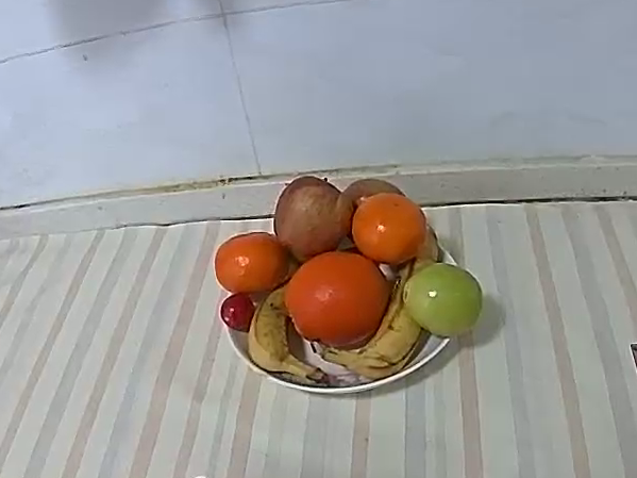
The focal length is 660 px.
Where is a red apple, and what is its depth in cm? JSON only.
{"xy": [312, 217], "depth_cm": 52.1}
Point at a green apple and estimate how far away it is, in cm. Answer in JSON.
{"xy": [443, 298], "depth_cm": 49.0}
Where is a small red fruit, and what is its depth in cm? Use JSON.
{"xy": [236, 309], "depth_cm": 55.3}
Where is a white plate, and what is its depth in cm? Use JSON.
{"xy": [364, 384], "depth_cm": 49.2}
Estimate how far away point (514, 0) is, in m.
0.530
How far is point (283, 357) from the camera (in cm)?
51.5
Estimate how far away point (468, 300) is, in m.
0.490
